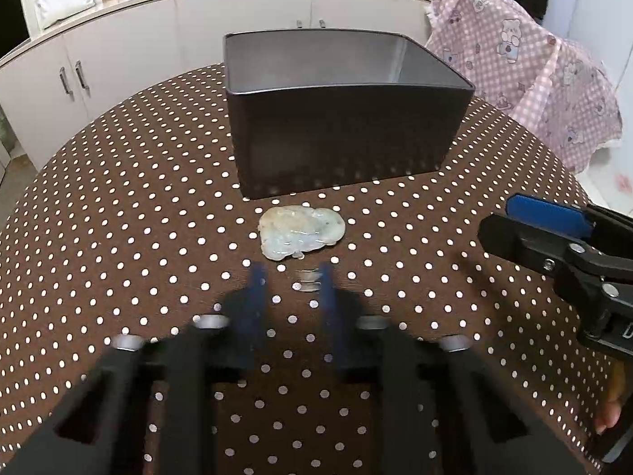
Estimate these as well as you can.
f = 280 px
[request] Sliding the pink checked cloth near column 474, row 37 straight sideways out of the frame, which way is the shorter trip, left or right?
[reply] Right.
[request] Would cropping away the right half of this picture keep the part of the pink checked cloth near column 474, row 37 in view?
[reply] No.
[request] If someone claimed the white charm near column 291, row 230 is larger than the box near column 326, row 106, would they be in error?
[reply] Yes.
